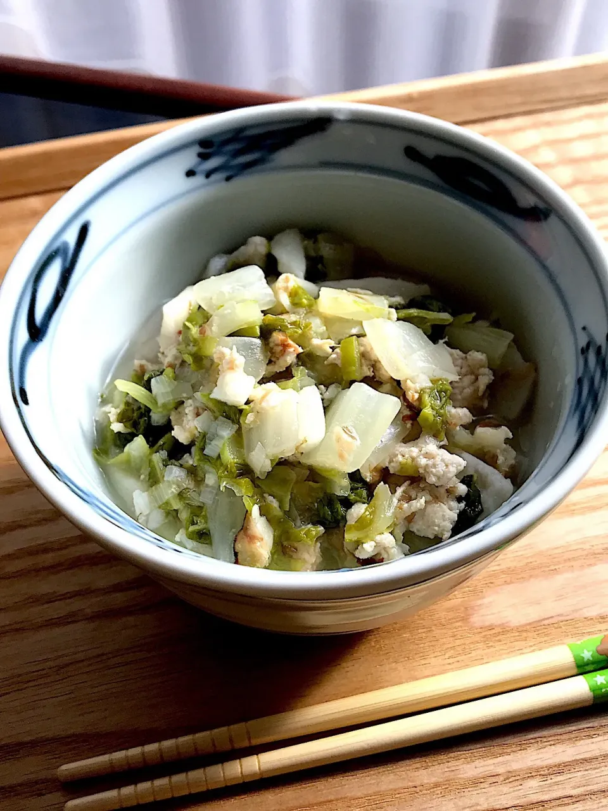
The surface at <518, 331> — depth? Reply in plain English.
The depth of the surface at <518, 331> is 0.267 meters.
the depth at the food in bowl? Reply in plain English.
The food in bowl has a depth from the camera of 0.245 meters.
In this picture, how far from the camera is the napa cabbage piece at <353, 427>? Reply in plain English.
The camera sees the napa cabbage piece at <353, 427> at a depth of 0.244 meters.
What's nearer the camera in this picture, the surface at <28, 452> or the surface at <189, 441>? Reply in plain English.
Of the surface at <28, 452> and the surface at <189, 441>, nearest the camera position is the surface at <28, 452>.
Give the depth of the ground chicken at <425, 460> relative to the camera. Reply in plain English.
Along the camera's viewing axis, the ground chicken at <425, 460> is 0.244 meters out.
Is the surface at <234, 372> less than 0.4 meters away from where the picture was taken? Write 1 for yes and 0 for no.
1
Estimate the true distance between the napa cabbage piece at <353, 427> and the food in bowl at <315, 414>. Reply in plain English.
The distance of the napa cabbage piece at <353, 427> from the food in bowl at <315, 414> is about 0.008 meters.
